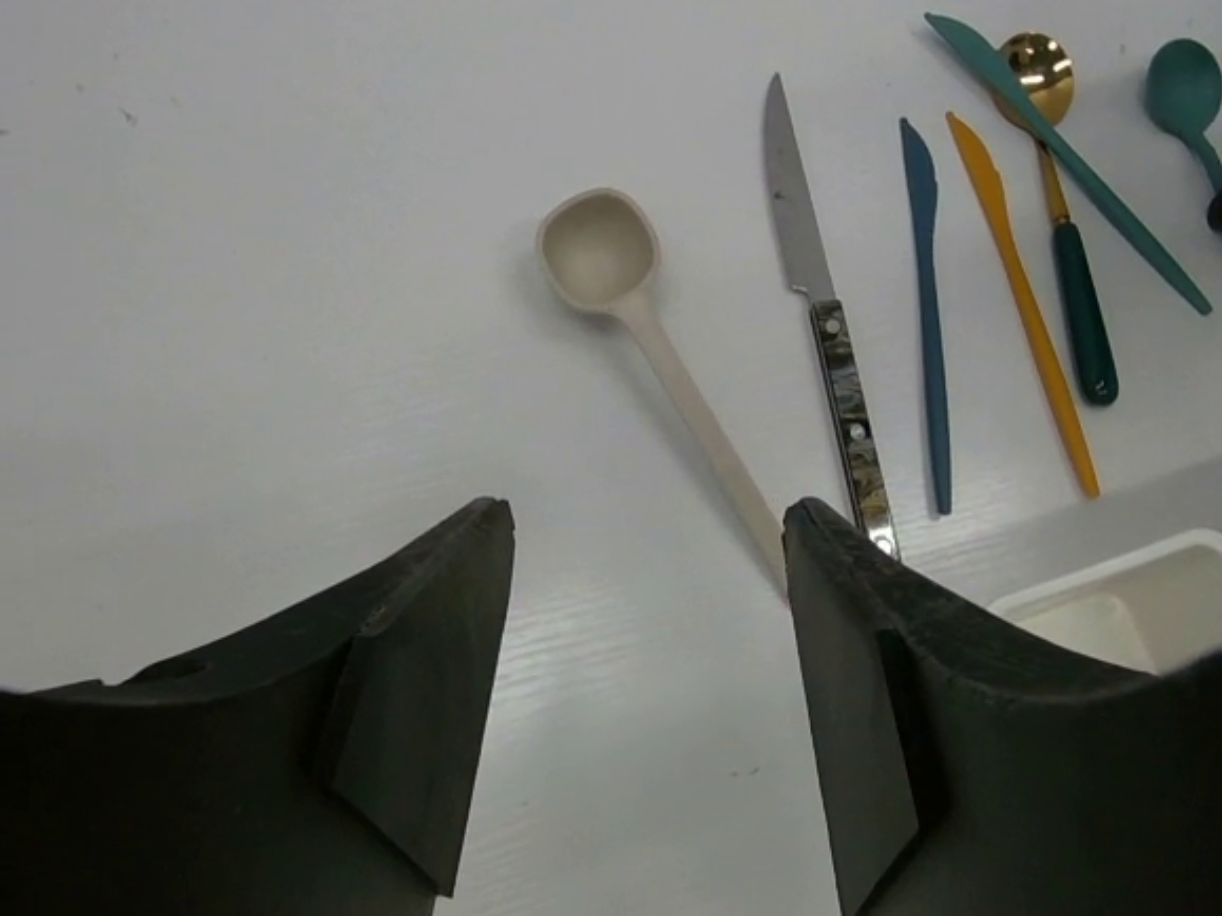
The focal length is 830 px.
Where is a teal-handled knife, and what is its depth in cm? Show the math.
Position in the image: (974, 49)
Edge pixels: (941, 15), (1211, 309)
Span in pixels = √((1211 − 941)² + (309 − 15)²) = 399 px
True span ≈ 18.6 cm
Depth = focal length × true span / span in pixels = 830 × 18.6 / 399 = 38.7 cm
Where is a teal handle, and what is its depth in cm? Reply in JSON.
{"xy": [1094, 366], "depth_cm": 34.1}
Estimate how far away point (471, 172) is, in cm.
35.6
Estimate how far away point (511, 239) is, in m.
0.35
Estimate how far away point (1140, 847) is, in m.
0.04
